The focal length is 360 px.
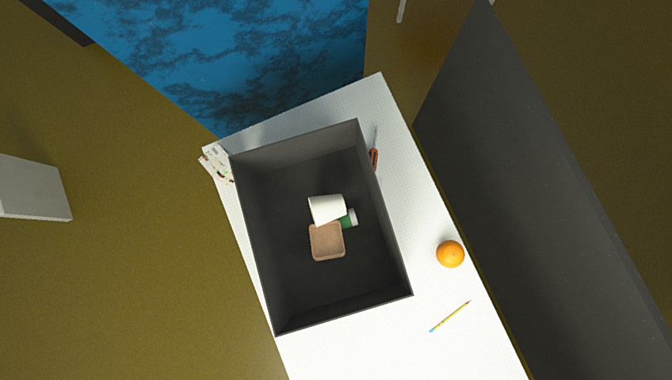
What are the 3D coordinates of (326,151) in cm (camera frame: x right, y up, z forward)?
(-2.7, 10.5, 98.4)

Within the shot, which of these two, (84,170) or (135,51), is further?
(84,170)

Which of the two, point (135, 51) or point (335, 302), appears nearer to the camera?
point (135, 51)

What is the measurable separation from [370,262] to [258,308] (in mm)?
1007

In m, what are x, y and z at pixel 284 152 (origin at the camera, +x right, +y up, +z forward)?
(-0.125, 0.092, 0.880)

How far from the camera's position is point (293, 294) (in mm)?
961

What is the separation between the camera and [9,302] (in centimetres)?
182.5

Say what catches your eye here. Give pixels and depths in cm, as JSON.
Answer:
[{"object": "tray", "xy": [326, 241], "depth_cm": 91.1}, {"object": "box", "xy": [219, 164], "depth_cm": 89.7}, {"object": "cup", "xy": [326, 208], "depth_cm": 87.1}, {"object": "screwdriver", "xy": [374, 151], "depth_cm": 98.6}]

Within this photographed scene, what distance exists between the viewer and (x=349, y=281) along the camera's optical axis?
0.960 metres

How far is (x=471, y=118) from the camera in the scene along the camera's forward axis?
46.77 inches

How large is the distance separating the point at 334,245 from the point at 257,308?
3.418 ft

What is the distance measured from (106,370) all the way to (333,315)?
160.6cm

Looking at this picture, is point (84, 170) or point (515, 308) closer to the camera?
point (515, 308)

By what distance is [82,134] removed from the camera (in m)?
1.938

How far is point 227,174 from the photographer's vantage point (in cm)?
91.7

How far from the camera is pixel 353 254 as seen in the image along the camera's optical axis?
3.181 ft

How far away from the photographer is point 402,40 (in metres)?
1.934

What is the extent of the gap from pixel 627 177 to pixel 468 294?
1.412 meters
